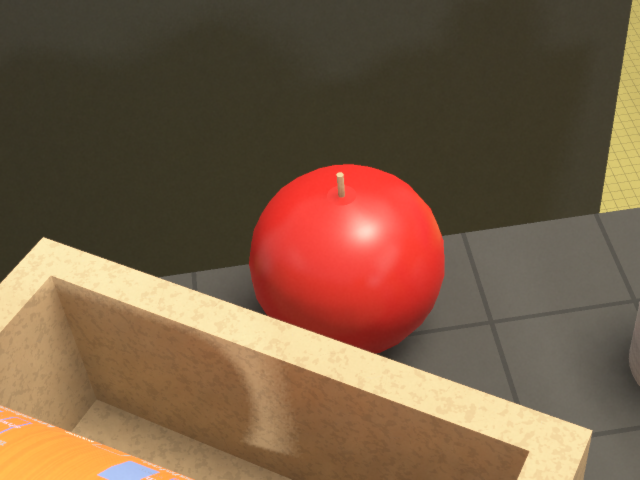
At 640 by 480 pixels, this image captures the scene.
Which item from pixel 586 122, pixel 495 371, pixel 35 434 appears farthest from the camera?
pixel 586 122

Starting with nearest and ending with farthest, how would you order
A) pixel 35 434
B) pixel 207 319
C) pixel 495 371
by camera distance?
pixel 35 434, pixel 207 319, pixel 495 371

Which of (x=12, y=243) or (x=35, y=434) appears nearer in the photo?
(x=35, y=434)

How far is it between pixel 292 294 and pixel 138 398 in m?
0.07

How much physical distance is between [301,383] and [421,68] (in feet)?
1.59

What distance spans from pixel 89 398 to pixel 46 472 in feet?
0.52

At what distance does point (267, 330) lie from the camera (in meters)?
0.35

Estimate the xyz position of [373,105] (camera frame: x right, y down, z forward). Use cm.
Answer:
(4.0, -10.0, 81.0)

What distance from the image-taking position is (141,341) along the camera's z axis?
37.5cm

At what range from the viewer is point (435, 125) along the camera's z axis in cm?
83.1

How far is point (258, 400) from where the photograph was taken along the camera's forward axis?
0.36 m

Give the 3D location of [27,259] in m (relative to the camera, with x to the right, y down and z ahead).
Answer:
(-0.102, 0.007, 0.380)

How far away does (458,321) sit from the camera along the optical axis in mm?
443

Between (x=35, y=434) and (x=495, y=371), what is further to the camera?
(x=495, y=371)

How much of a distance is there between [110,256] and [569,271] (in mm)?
509

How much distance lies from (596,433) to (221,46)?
44.4 cm

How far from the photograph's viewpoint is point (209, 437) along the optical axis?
1.316 ft

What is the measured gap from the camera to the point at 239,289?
1.522 ft

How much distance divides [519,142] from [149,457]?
1.726 ft

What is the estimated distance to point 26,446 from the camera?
0.899 feet

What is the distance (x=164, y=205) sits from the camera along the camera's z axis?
85.3cm

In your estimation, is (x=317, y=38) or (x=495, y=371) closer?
(x=495, y=371)

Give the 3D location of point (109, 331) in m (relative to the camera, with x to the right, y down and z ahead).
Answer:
(-0.074, 0.032, 0.381)
